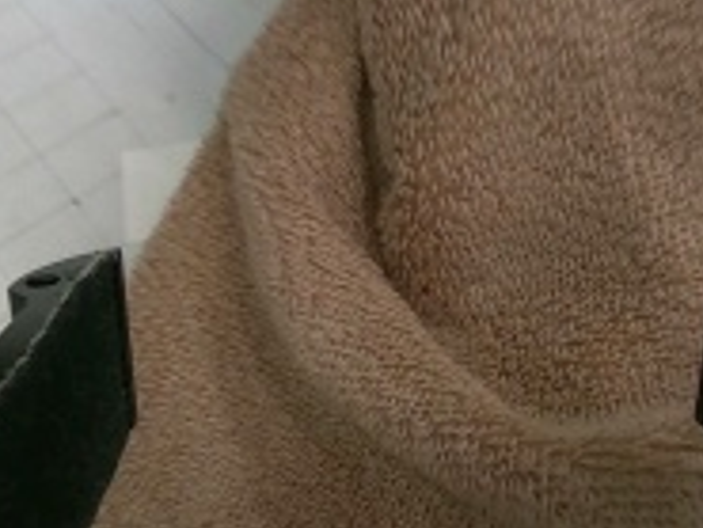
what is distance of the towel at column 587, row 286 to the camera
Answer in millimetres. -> 151
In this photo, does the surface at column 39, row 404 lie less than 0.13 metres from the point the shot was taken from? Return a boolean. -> true
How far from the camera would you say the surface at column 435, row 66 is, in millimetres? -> 159
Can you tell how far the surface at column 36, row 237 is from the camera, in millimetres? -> 196
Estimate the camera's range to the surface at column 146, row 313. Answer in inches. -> 6.3
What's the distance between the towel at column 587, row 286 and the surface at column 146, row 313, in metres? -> 0.083
